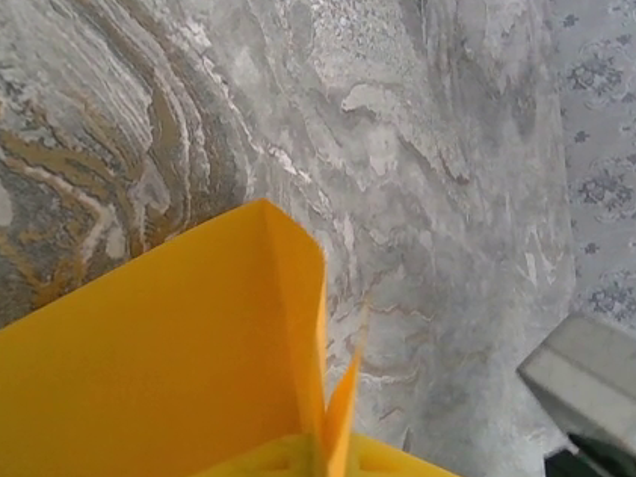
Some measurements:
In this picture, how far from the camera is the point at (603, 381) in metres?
0.132 m
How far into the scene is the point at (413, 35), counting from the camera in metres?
0.209 m
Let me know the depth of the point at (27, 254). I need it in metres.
0.074 m
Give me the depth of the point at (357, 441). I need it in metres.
0.085 m
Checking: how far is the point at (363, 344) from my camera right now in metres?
0.152 m
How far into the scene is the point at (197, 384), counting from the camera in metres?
0.097 m
